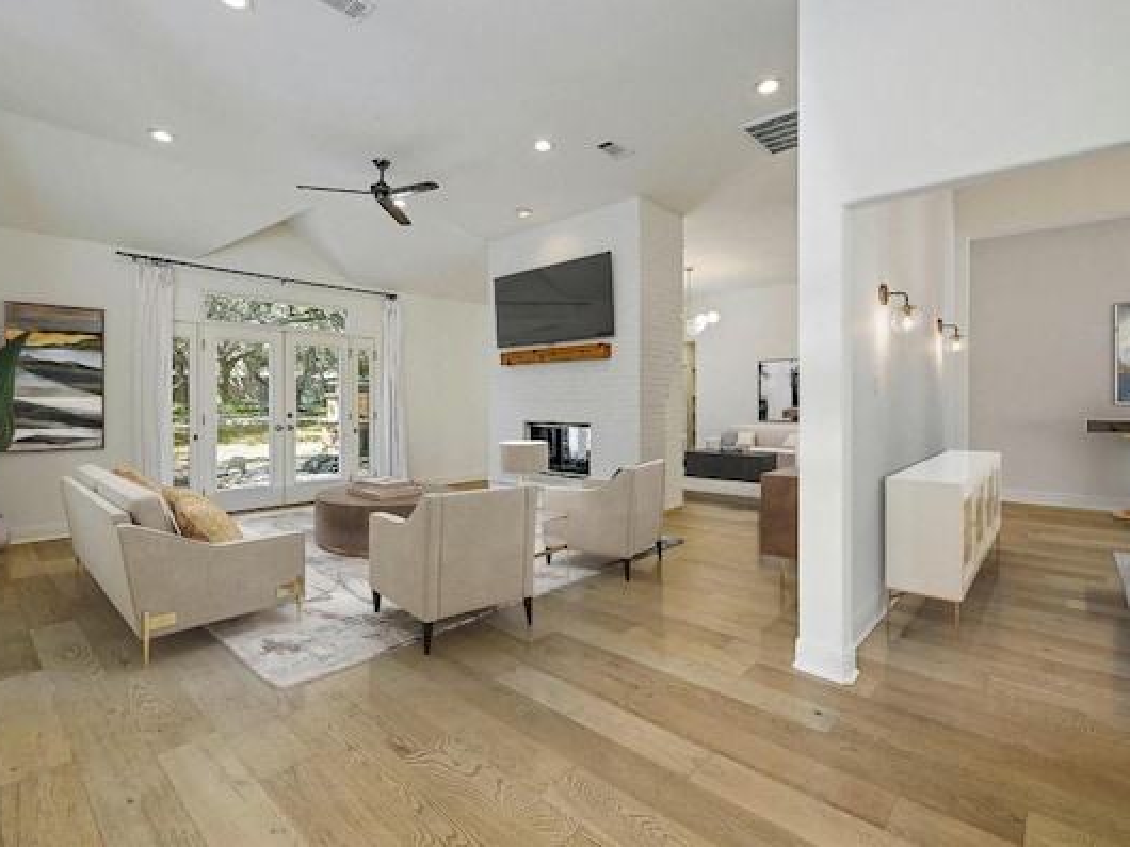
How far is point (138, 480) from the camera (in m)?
3.692
